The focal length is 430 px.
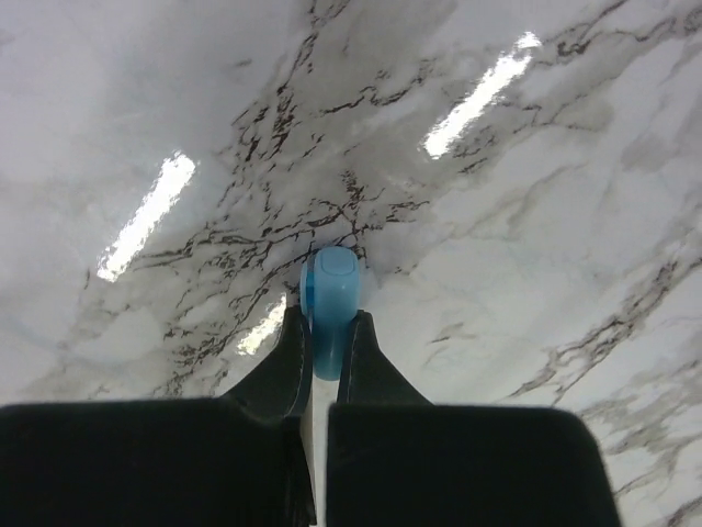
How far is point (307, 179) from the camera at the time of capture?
0.133m

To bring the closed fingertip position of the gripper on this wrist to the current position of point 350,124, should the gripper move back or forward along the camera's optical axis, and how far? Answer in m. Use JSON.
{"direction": "back", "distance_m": 0.023}

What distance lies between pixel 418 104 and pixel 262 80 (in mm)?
45

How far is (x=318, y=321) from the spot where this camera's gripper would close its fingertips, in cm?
2.0

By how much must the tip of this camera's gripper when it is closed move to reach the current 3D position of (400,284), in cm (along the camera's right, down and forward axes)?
(2.3, -1.3, 0.5)

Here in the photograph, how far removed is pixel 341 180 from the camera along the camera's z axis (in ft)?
0.439

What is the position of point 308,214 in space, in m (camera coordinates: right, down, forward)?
(-0.014, -0.016, 0.138)

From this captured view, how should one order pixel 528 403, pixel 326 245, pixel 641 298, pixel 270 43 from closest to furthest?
pixel 270 43
pixel 326 245
pixel 641 298
pixel 528 403

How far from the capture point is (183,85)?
0.383 feet

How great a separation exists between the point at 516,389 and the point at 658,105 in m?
0.119

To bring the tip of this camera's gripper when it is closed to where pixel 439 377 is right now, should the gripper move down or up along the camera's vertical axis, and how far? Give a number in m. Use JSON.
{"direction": "down", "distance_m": 0.026}

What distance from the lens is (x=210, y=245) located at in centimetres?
14.0

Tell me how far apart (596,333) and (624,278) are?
26 mm

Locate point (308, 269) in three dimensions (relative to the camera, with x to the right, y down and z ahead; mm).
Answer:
(-14, 1, 138)

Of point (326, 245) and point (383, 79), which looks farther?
point (326, 245)

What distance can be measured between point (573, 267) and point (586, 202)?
0.083 feet

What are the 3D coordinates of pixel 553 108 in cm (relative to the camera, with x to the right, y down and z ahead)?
(6.0, -4.8, 12.9)

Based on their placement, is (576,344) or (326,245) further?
(576,344)

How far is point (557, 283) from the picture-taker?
0.528 ft

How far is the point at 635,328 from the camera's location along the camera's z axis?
176mm

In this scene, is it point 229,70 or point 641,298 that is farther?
point 641,298

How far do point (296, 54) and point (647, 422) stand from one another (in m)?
0.225

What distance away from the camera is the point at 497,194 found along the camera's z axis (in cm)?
14.1

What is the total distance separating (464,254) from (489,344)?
0.044 metres

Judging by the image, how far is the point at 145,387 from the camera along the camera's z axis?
0.166 metres

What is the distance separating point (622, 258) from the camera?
0.158 m

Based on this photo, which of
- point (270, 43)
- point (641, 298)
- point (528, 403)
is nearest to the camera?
point (270, 43)
